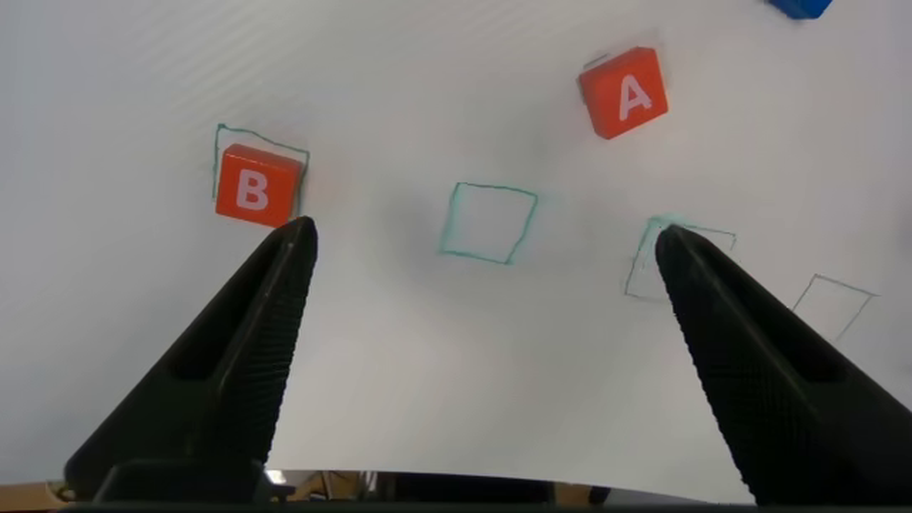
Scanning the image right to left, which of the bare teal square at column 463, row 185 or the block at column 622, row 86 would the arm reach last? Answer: the bare teal square
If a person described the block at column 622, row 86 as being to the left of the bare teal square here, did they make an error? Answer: yes
